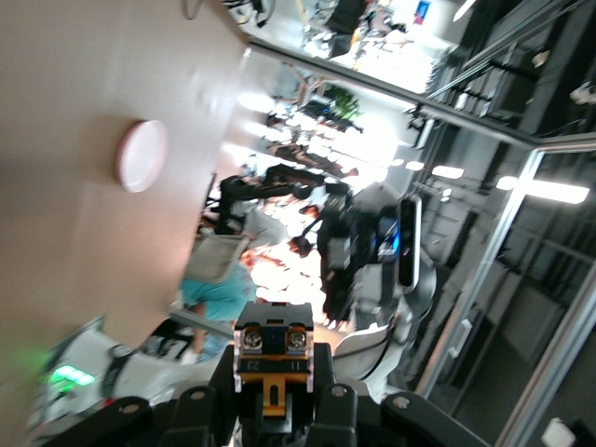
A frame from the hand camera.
Could you estimate how far pixel (6, 342) is from the camera (centimetres)? Answer in JSON. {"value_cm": 66.1}
the depth at pixel (450, 109) (centimetres)? Answer in JSON. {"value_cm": 125.1}
Depth to pixel (198, 62), please. (in centimetres) Answer in JSON. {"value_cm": 102.0}
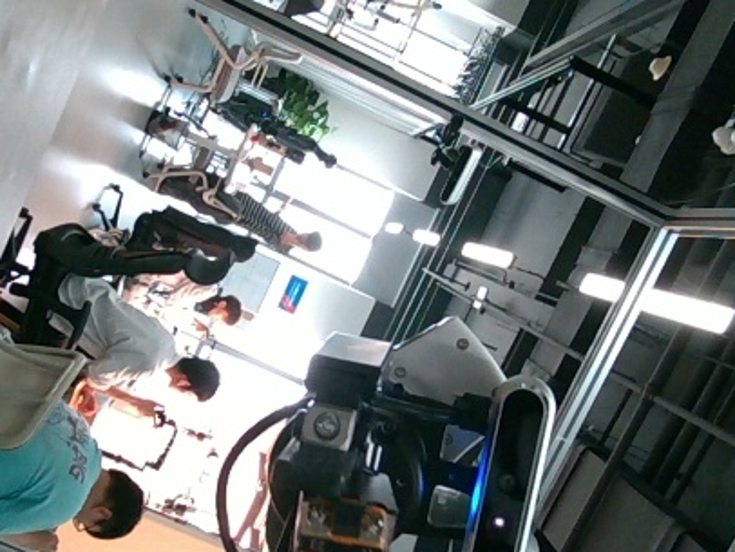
Could you estimate how far pixel (688, 225) is from the camera (centimetres)? Answer in JSON. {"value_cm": 128.5}
the depth at pixel (598, 342) (centimetres)? Answer in JSON. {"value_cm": 141.6}
Depth to pixel (9, 426), please. (in centimetres) Answer in JSON. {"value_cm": 169.6}
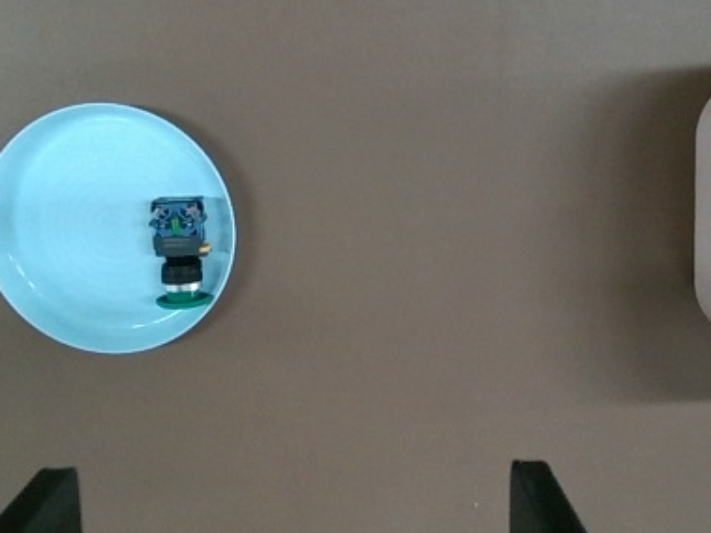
Could you estimate how far pixel (164, 72) is from the camera (centimetres)? Answer in JSON. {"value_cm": 50.2}
the depth at pixel (710, 182) (centimetres)? Answer in JSON. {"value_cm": 47.8}
Depth to pixel (576, 393), please. (in centimetres) Answer in JSON. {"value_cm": 57.0}
